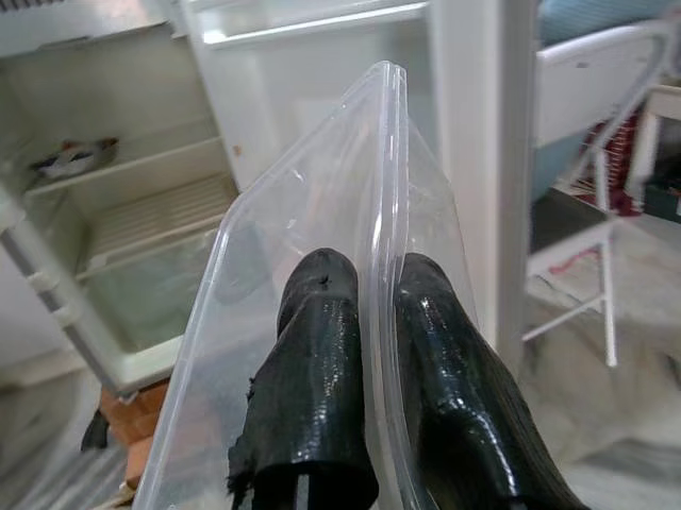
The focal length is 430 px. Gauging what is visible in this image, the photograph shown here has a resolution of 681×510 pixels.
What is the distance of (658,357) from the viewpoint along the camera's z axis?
0.98 metres

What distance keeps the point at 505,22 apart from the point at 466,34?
31 mm

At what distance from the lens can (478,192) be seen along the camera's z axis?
419 mm

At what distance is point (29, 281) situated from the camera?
0.71 metres

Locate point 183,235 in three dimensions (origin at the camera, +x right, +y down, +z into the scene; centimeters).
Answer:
(-31.2, -3.2, 86.0)

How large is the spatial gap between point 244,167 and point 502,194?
37.3cm

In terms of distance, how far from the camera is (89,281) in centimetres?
83.9

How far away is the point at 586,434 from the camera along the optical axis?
2.874ft

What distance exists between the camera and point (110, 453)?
40.76 inches

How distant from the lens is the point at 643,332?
1.05m

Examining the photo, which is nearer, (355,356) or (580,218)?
(355,356)

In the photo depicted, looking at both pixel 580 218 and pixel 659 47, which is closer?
pixel 659 47

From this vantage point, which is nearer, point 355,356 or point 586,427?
point 355,356

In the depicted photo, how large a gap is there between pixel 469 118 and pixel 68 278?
0.76 meters

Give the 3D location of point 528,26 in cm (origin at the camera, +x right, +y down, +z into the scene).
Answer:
(14.6, -17.6, 33.5)

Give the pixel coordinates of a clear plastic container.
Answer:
(320, 214)

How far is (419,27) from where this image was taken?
0.39 meters

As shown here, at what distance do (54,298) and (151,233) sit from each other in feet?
0.67
